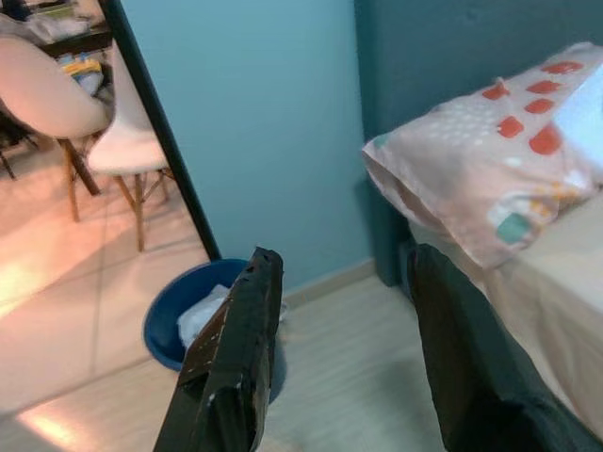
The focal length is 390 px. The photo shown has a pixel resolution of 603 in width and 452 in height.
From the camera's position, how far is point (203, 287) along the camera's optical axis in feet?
3.044

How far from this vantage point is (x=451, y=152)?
2.185 ft

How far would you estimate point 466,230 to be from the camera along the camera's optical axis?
63.6 cm

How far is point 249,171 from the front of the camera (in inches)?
34.19

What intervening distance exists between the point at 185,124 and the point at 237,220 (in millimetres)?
260

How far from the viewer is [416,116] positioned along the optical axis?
0.863 metres

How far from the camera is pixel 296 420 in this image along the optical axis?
877 mm

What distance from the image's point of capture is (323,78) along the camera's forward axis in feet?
2.686

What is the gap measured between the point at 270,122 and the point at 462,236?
0.453 metres

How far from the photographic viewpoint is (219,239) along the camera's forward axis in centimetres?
93.5

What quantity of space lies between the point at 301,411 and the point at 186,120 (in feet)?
2.279

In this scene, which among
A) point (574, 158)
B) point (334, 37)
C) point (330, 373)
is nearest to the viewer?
point (574, 158)

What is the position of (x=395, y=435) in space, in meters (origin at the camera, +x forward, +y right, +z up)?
(0.832, 0.193, -0.459)

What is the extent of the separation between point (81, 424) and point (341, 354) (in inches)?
25.36

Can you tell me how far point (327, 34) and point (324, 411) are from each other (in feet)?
2.704

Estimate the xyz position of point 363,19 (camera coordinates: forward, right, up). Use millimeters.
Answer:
(752, 111, 405)

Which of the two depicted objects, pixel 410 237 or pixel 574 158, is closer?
pixel 574 158

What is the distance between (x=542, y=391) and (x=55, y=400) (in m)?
1.186

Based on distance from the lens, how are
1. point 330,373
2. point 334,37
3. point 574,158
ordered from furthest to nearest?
point 330,373
point 334,37
point 574,158

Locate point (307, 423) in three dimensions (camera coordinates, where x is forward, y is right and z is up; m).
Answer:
(0.869, 0.002, -0.451)

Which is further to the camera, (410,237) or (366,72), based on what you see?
(410,237)

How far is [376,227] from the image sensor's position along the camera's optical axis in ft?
3.463

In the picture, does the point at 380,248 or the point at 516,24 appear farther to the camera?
the point at 380,248
